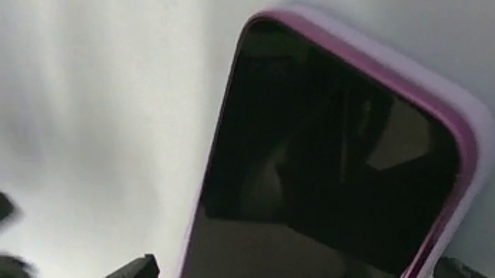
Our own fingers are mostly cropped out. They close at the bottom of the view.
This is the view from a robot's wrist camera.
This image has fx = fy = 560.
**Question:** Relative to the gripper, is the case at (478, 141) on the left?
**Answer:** no

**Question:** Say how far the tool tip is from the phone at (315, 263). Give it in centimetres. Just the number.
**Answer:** 0.7

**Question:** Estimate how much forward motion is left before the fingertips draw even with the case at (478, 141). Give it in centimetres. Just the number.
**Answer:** 1.2

